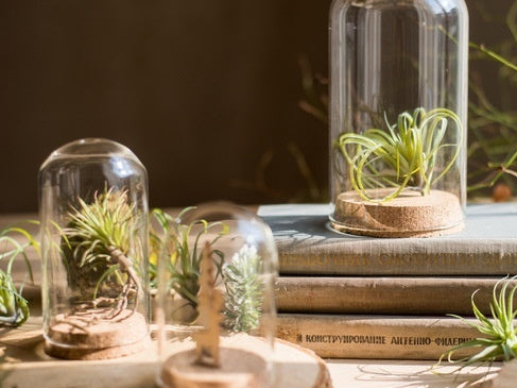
What is the real-world size of the cork stopper at (x=97, y=335) at its longest?

6.8 cm.

Tell me how far it is between the cork stopper at (x=97, y=335) and the hardcover book at (x=424, y=293).

22.8 cm.

Guess how far the cork stopper at (x=97, y=335) is from the lens.

89.7 cm.

Tell me the distance from the camera to the gray book cover at (x=416, y=257).

95.8 cm.

